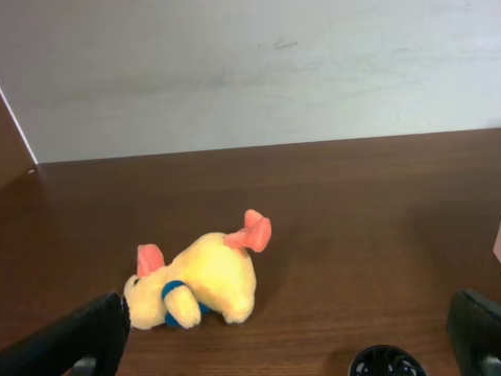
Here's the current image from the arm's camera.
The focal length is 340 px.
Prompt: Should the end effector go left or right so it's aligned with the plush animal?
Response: Left

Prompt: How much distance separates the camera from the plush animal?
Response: 28.3 cm

